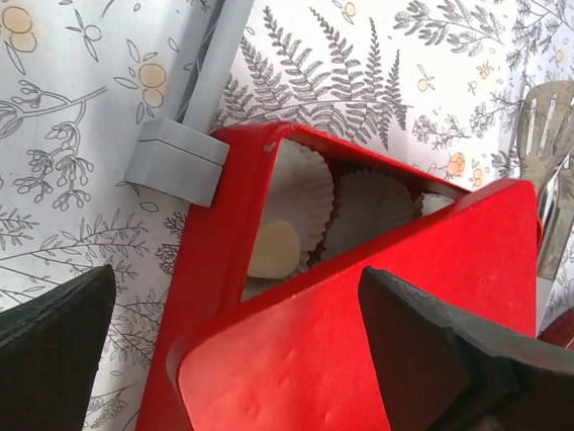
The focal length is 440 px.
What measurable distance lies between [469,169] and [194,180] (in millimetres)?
227

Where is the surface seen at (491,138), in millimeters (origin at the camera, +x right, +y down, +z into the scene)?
(152, -58, 342)

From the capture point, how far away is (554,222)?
397 mm

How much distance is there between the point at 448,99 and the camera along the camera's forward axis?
309 mm

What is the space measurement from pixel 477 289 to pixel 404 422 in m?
0.126

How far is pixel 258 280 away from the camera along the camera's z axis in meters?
0.223

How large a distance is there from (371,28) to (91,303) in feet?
0.736

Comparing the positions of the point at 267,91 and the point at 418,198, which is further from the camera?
the point at 418,198

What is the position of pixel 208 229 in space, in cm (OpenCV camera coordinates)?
(-3.5, 0.6, 19.1)

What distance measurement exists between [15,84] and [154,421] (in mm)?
161

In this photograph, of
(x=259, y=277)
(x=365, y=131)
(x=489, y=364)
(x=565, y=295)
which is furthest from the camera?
(x=565, y=295)

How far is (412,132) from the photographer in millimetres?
295

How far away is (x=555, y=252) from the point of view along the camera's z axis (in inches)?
15.77

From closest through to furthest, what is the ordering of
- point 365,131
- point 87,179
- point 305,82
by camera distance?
point 87,179
point 305,82
point 365,131

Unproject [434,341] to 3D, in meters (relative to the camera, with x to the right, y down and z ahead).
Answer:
(0.032, 0.027, 0.097)

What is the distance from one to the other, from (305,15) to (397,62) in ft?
0.238

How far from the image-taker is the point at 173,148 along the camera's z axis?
0.595ft

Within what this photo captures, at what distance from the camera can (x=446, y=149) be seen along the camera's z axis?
1.036ft

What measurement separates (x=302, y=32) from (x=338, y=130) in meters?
0.058

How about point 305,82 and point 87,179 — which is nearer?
point 87,179

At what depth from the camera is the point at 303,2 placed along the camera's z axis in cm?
23.6

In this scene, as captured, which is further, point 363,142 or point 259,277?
point 363,142

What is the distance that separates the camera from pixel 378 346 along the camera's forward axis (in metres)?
0.133
